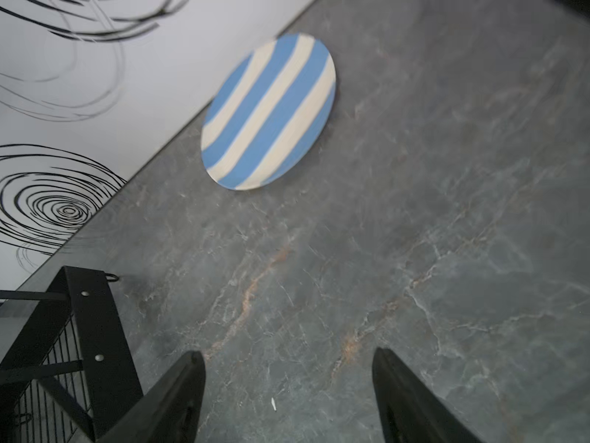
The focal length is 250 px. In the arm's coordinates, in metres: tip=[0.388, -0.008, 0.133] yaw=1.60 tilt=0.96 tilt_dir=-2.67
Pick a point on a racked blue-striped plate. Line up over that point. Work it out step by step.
Racked blue-striped plate: at (271, 105)
Going straight down, the gripper lands at: (371, 343)
Offset right in the picture: about -0.091 m
Offset up in the picture: about 0.252 m
Picture right, in the arm's axes = (cos(yaw), sin(yaw)) = (cos(1.60), sin(1.60)) = (-0.029, 1.000)
Picture up, in the arm's axes = (-sin(yaw), cos(yaw)) = (-1.000, -0.029)
Move = offset right * picture right + offset up * picture up = -0.091 * (-0.029, 1.000) + 0.252 * (-1.000, -0.029) = (-0.249, -0.098) m
Target = tip + move = (0.388, -0.008) + (-0.249, -0.098) = (0.139, -0.106) m
Distance to move = sqrt((-0.249)^2 + (-0.098)^2) = 0.268 m
Lined up to begin with (within 0.02 m)? 0.268 >= 0.02, so no
